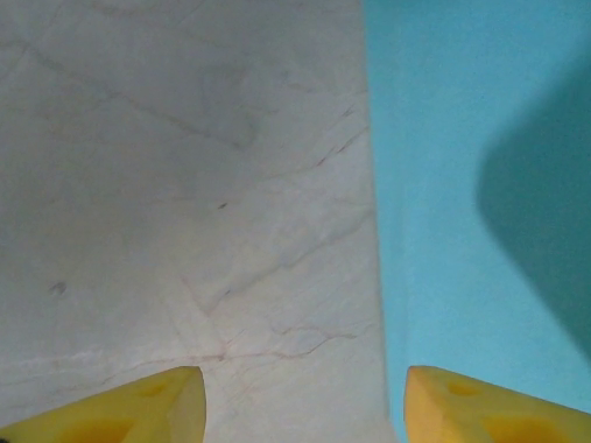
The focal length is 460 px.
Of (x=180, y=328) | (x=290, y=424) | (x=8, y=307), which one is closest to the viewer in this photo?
(x=8, y=307)

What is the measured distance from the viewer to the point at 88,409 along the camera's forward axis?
0.237 feet

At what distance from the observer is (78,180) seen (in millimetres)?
117

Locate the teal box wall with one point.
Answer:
(494,112)

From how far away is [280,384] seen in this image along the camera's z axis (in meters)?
0.161

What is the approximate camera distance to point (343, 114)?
148 mm

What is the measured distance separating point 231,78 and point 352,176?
0.171ft

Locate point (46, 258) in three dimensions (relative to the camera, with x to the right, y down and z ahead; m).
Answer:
(-0.064, 0.009, 0.118)

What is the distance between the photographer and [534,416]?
0.227 feet

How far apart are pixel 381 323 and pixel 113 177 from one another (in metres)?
0.111

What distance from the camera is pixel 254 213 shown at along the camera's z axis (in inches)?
5.60

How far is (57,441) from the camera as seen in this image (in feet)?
0.218

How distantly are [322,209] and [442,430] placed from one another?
0.298 ft

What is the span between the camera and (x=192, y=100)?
12.6 centimetres

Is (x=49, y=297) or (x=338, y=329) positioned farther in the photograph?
(x=338, y=329)

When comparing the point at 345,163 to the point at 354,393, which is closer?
the point at 345,163

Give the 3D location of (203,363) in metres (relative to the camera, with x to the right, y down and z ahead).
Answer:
(-0.029, 0.045, 0.146)

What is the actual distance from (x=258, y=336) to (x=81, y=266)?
60 mm
